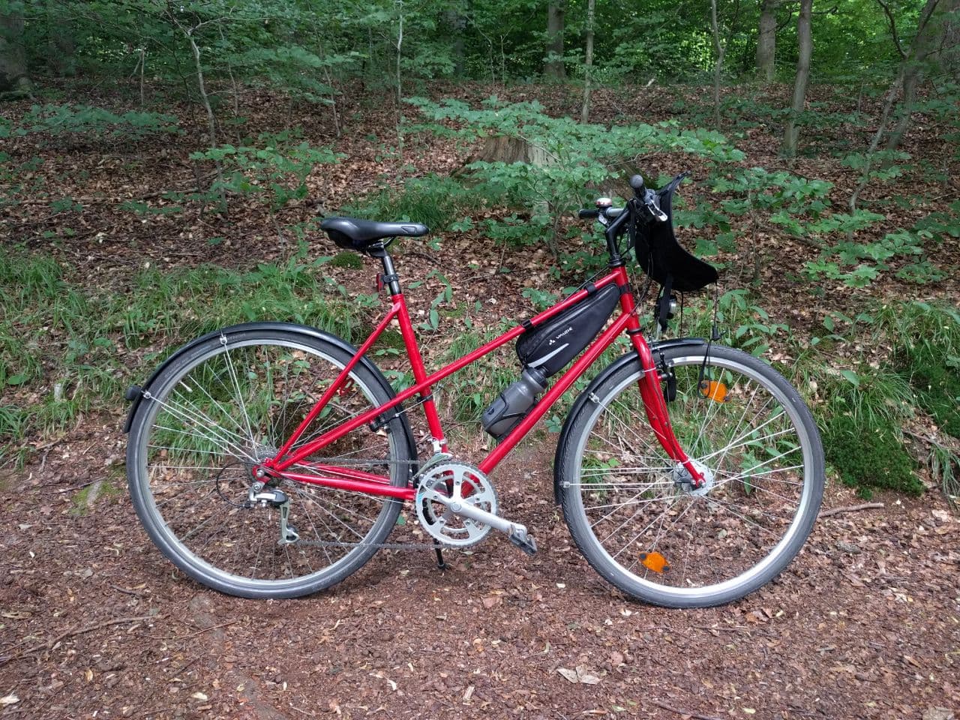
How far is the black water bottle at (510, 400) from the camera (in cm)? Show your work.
Edges: (542, 373), (485, 432)
Physical size ≈ 29.1 cm
Size in pixels = √((542 − 485)² + (432 − 373)²) = 82 px
Focal length ≈ 610 px
Depth = focal length × physical size ÷ size in pixels = 610 × 29.1 ÷ 82 = 216.5 cm
